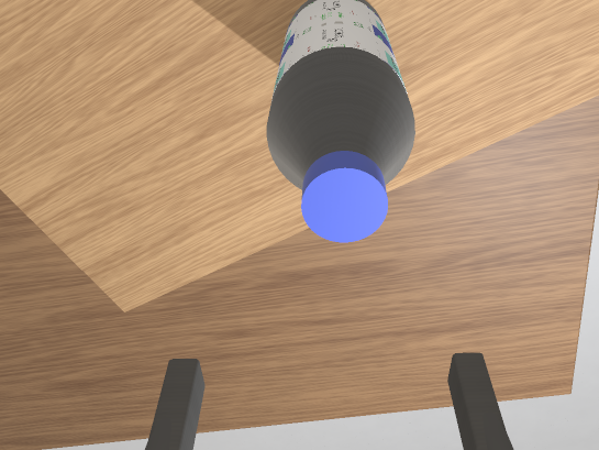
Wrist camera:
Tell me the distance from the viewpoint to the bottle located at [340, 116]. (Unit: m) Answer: 0.208 m.
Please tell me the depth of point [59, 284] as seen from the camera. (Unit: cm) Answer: 47.1 cm.
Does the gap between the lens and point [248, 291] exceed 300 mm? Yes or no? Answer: Yes.
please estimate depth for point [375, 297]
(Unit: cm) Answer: 46.6 cm.
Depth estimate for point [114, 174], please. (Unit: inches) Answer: 16.2 in.
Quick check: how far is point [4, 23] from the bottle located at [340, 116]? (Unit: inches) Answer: 10.2 in.
